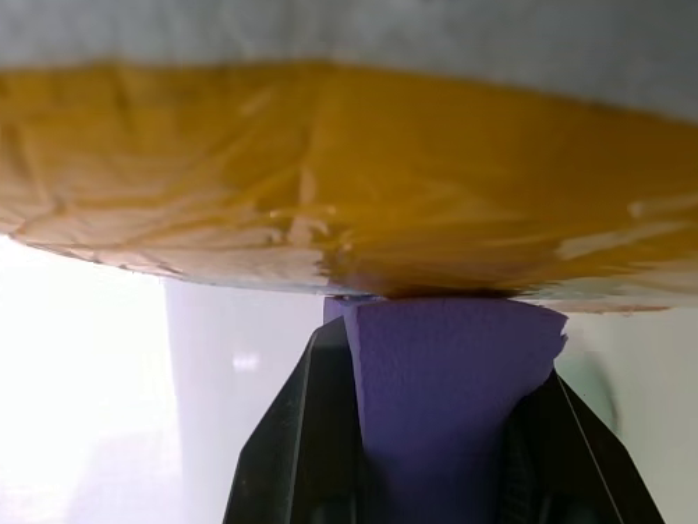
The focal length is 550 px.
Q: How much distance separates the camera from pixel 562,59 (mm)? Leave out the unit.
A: 40
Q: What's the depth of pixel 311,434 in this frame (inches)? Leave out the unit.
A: 2.5
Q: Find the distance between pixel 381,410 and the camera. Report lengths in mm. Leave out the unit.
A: 64
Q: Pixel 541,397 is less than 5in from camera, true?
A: yes
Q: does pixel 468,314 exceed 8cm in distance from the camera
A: no
